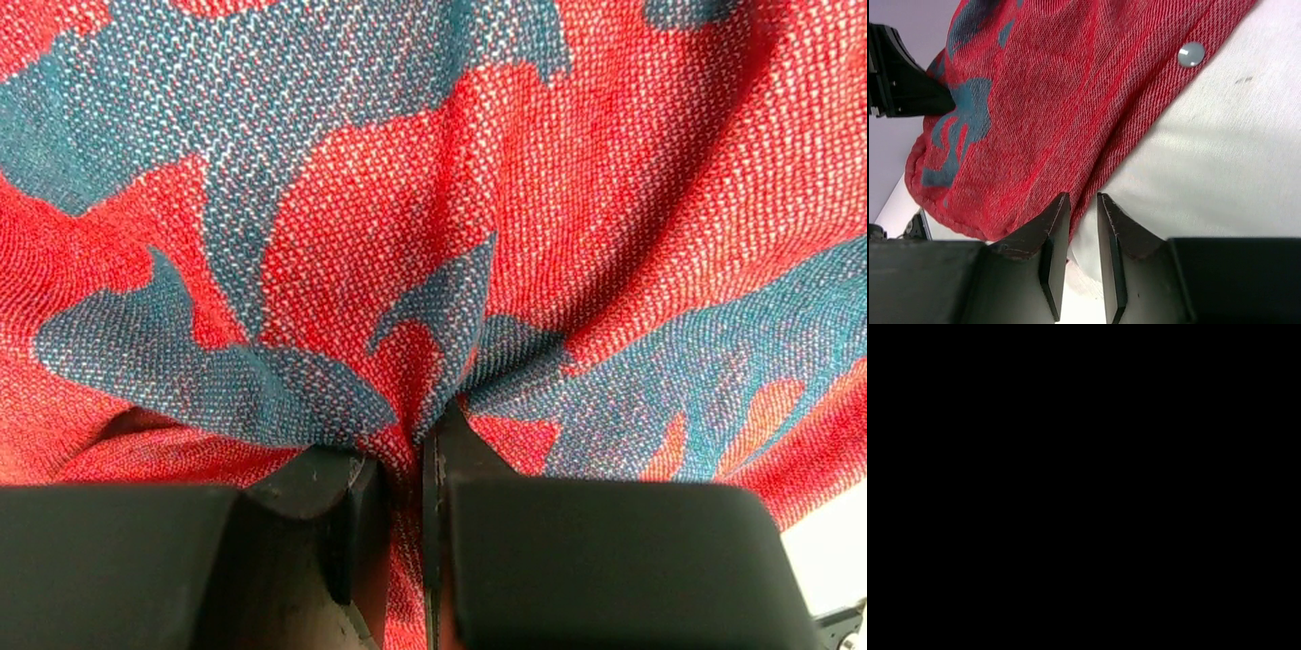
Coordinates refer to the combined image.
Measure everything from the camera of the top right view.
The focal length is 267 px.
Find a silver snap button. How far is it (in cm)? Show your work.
Location: (1191, 53)
Edges: (1178, 54), (1204, 54)
Apparent size = 1204 - 1178 = 26 px
Actual size ≈ 1.1 cm
Distance from the camera = focal length × actual size / apparent size = 267 × 1.1 / 26 = 11.3 cm
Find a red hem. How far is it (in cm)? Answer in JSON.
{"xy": [1160, 100], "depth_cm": 12.6}
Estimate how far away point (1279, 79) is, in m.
0.10
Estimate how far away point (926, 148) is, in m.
0.33
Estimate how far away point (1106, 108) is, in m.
0.14
